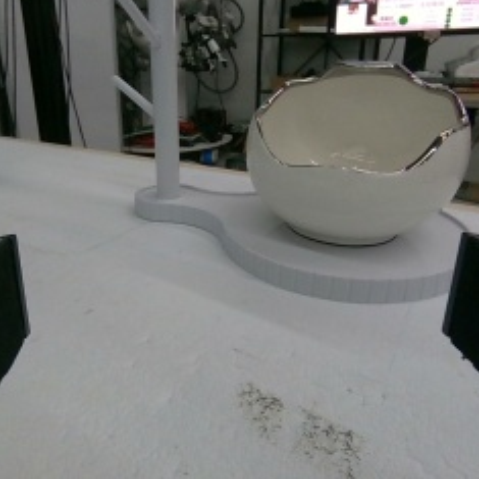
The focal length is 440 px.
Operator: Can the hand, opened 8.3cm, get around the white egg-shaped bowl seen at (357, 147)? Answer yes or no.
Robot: No.
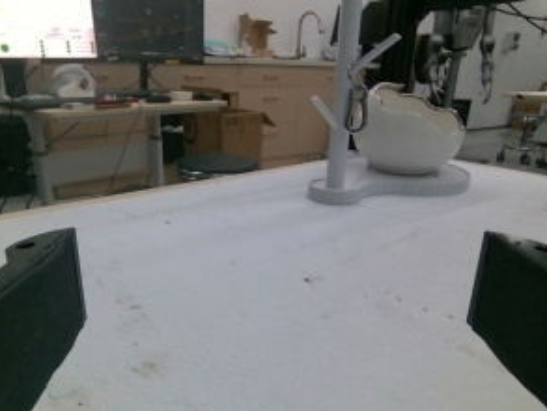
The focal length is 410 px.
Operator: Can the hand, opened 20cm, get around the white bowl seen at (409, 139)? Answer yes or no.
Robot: Yes.
